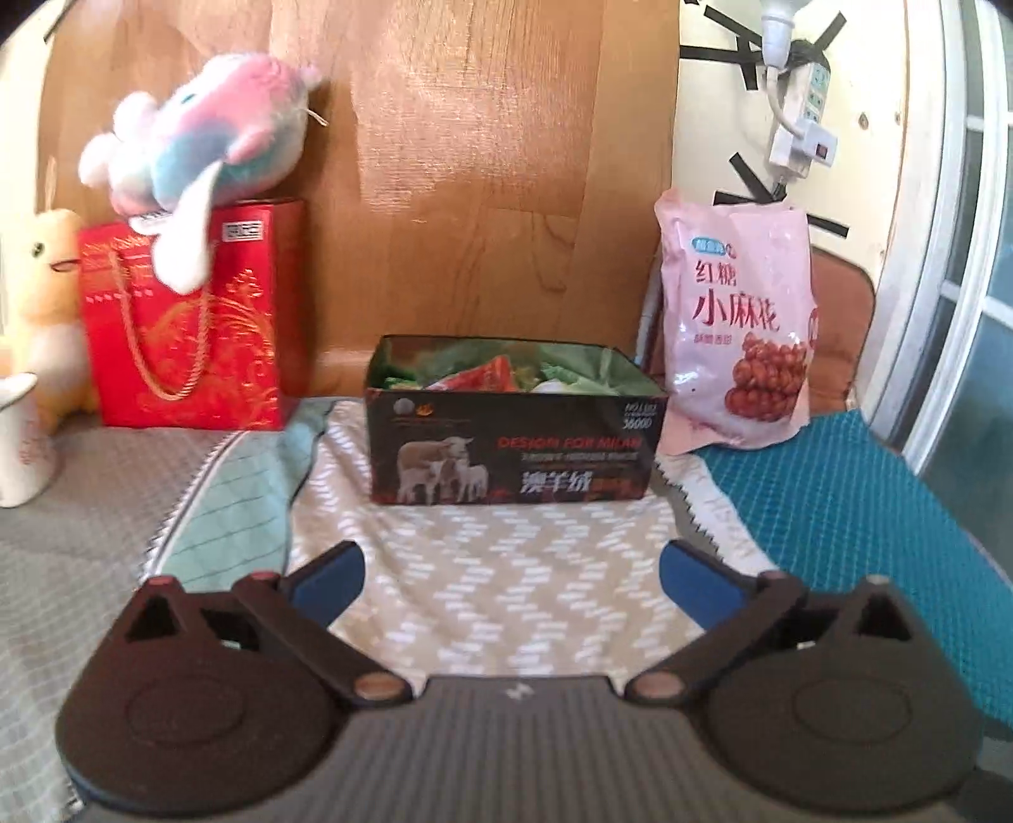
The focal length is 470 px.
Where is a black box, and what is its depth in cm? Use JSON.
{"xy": [437, 447], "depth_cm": 29.5}
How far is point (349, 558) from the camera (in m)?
0.120
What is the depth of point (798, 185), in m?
0.446
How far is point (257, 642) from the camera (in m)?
0.075
